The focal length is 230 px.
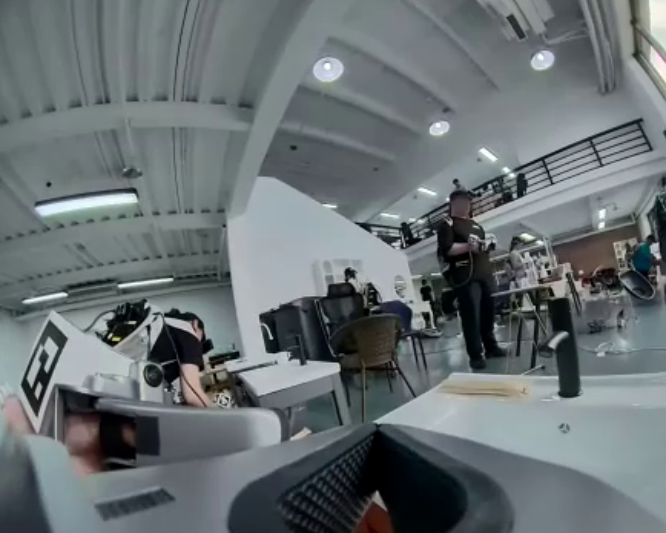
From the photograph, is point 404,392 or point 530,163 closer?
point 404,392

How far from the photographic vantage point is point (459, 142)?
5592 millimetres

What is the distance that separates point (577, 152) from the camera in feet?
10.547

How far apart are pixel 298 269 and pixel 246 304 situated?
1.309 meters

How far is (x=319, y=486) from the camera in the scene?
6.4cm

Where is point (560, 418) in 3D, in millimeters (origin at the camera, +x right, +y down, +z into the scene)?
(344, 224, 199)

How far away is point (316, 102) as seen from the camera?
16.853 ft

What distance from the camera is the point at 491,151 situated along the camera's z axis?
5.190 metres

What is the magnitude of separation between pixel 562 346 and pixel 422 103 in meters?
6.966

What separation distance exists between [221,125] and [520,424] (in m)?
2.386

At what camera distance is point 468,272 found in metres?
1.804

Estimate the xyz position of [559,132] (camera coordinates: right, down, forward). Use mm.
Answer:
(4812, -3373, 3520)

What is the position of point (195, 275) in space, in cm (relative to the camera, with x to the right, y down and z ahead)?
(-306.6, 11.9, 503.7)

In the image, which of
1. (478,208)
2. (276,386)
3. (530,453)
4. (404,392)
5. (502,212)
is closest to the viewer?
(530,453)

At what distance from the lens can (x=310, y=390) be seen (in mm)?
932

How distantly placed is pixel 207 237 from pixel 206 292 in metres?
1.677

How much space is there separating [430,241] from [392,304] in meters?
4.568

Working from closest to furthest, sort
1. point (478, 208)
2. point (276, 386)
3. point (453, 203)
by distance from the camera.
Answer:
point (276, 386), point (453, 203), point (478, 208)

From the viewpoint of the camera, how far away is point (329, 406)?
1.663m

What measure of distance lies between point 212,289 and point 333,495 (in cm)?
577.2

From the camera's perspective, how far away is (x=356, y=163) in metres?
7.241

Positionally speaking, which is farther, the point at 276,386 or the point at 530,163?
the point at 530,163

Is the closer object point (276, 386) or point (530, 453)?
point (530, 453)
